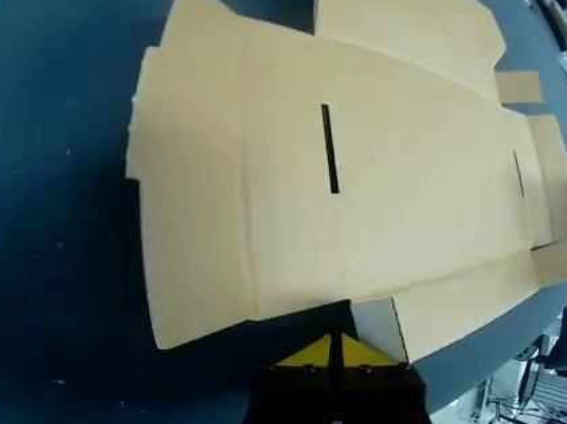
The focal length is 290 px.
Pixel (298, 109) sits 12.4 cm from the camera.
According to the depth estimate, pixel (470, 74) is 17.8 cm from the camera.
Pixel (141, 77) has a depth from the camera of 10.3 cm.
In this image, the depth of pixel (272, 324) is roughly 11.2 cm.
